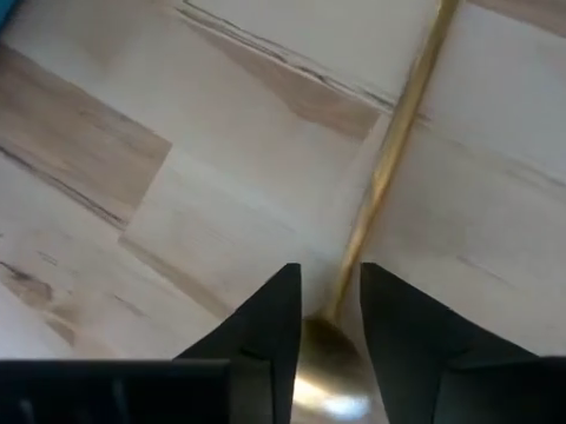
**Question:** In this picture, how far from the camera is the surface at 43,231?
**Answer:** about 14.9 cm

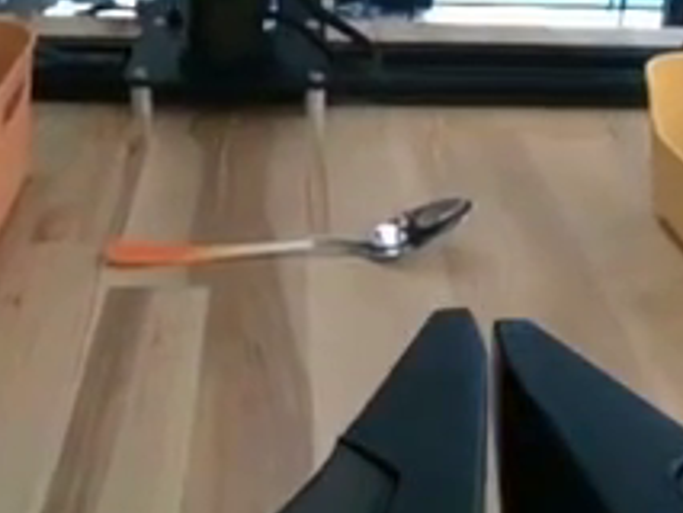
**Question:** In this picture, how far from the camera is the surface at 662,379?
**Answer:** about 41.9 cm

